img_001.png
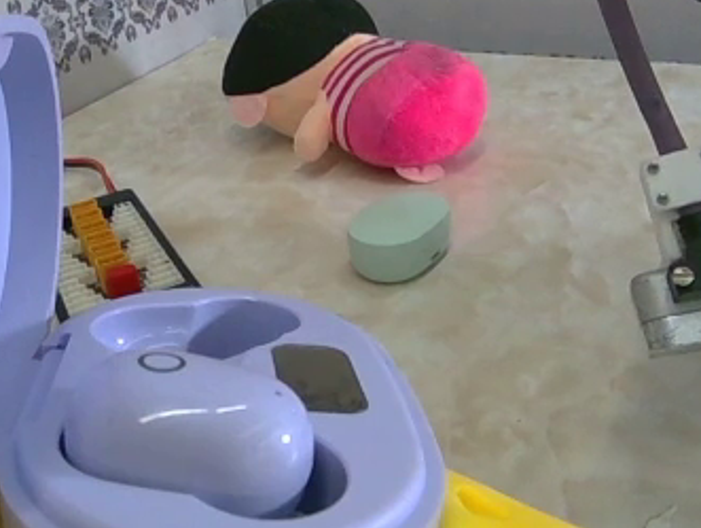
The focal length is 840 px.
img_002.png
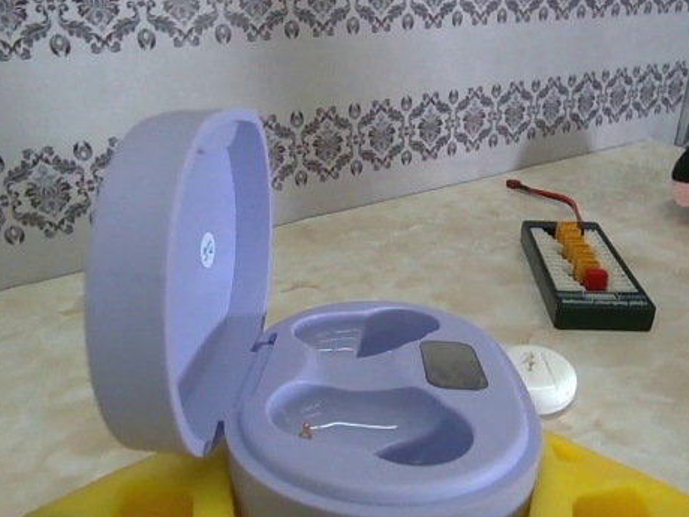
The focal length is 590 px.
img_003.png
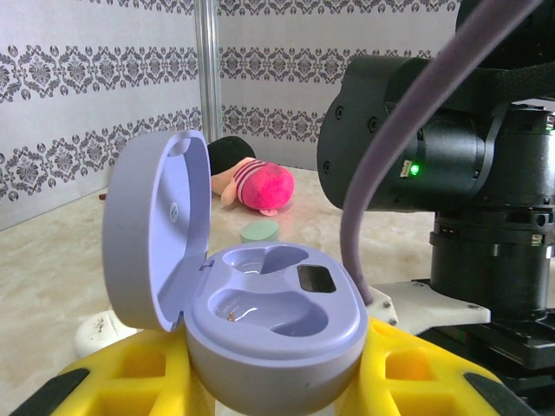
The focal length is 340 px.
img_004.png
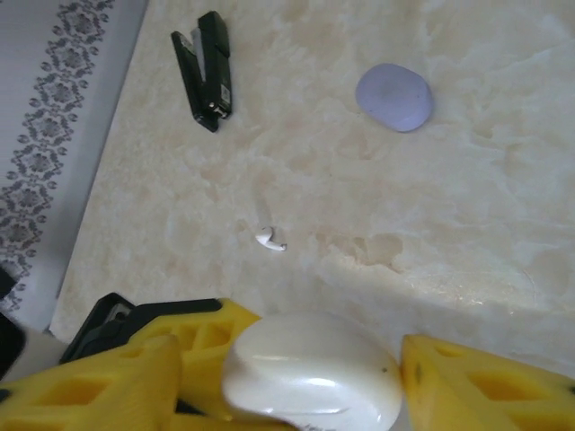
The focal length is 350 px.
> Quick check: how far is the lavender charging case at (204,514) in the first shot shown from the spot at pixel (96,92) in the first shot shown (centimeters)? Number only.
67.5
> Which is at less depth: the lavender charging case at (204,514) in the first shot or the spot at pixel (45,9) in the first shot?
lavender charging case at (204,514) in the first shot
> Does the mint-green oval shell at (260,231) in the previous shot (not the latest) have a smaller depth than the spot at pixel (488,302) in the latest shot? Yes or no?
no
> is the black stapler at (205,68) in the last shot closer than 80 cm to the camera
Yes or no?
yes
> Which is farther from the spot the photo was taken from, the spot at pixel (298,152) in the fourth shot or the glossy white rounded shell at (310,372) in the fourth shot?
spot at pixel (298,152) in the fourth shot
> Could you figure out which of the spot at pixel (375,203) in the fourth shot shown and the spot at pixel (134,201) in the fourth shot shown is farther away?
spot at pixel (134,201) in the fourth shot shown
